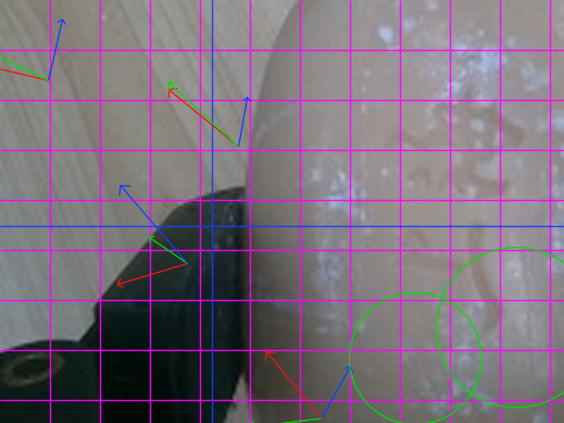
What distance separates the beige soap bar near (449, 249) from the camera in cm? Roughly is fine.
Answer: 7
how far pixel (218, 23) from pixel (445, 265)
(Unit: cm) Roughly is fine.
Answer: 12
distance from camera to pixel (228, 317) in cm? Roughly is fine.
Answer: 8
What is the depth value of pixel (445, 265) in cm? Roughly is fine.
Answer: 7
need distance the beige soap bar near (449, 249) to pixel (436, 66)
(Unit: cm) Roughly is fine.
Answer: 2
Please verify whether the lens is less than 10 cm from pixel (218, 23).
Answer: No
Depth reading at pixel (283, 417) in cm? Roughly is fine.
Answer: 8
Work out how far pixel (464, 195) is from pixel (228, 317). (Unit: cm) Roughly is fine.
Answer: 3
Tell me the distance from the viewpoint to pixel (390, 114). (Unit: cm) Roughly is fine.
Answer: 7
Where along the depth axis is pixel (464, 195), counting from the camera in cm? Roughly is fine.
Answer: 7
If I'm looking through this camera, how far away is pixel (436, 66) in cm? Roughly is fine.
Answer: 7
